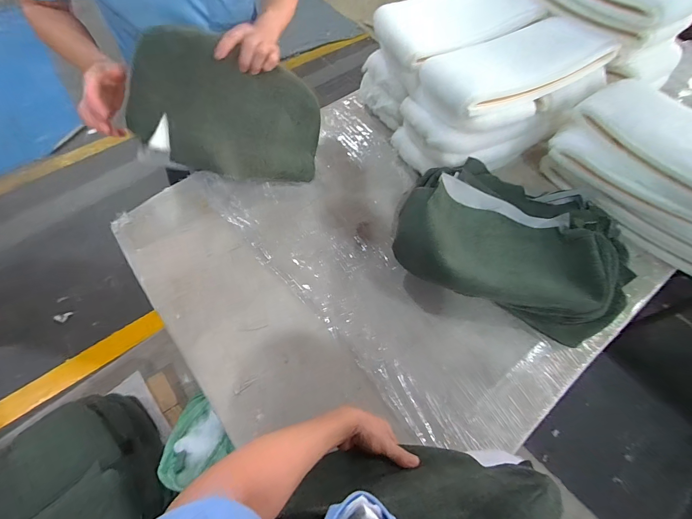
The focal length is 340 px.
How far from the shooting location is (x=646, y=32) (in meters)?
0.745

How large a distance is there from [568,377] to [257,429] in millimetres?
632

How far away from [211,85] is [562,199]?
81.1cm

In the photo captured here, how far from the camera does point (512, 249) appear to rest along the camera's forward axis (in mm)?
758

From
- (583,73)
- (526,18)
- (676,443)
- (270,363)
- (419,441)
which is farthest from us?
(676,443)

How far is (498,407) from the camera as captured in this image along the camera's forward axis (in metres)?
0.667

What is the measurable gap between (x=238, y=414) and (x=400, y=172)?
0.725 metres

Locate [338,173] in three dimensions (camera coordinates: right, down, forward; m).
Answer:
(-0.020, -0.246, 0.974)

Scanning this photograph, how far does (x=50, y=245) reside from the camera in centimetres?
157.7

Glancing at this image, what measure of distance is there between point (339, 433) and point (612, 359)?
1.427 m

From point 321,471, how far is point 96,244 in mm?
1545

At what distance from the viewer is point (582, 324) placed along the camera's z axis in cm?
71.4

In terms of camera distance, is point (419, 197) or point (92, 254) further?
point (92, 254)

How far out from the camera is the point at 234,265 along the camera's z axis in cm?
81.1

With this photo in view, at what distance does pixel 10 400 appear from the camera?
4.544 ft

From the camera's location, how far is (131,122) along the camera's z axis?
1.891ft

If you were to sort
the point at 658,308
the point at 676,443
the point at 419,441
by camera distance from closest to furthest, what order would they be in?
the point at 419,441, the point at 676,443, the point at 658,308

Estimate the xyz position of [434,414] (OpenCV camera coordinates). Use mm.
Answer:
(170, 298, 658)

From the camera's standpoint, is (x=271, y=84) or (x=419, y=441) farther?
(x=271, y=84)

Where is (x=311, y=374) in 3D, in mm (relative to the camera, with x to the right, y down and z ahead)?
(-70, 235, 698)

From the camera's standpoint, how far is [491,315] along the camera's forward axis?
2.428 feet

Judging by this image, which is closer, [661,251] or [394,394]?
[394,394]

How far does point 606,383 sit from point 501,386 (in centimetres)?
96.1
